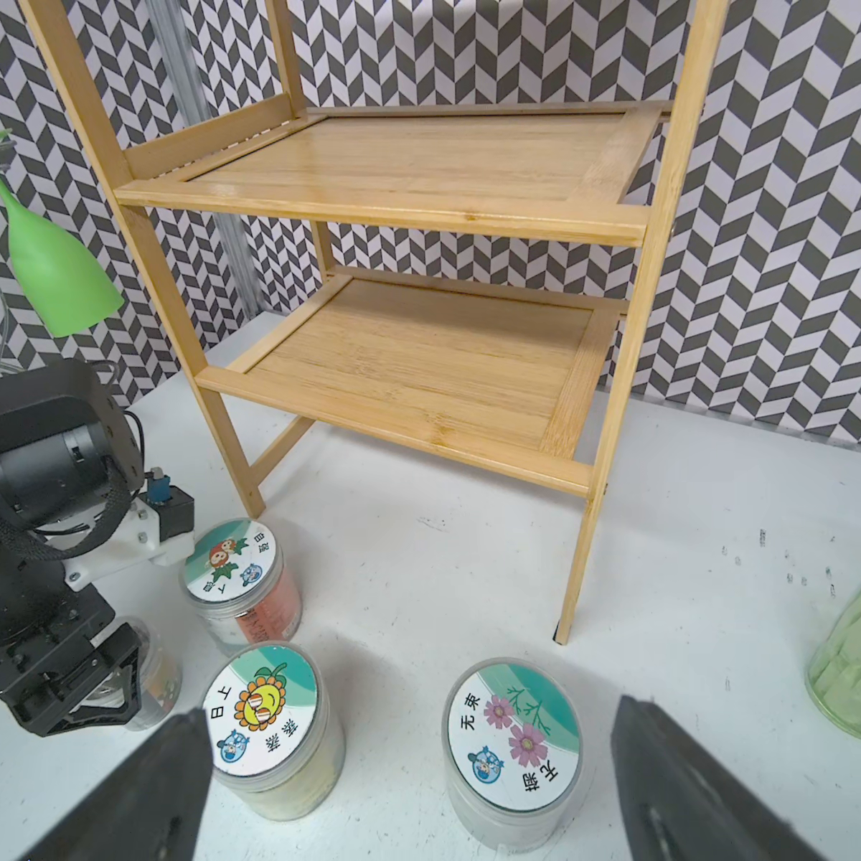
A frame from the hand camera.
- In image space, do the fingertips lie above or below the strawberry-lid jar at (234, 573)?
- Below
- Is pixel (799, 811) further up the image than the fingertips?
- No
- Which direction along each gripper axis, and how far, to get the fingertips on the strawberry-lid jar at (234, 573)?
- Left 117 mm, down 158 mm and forward 229 mm
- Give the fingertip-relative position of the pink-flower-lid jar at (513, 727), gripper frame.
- Right 74 mm, down 171 mm and forward 121 mm
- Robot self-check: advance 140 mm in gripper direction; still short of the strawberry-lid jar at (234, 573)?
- Yes
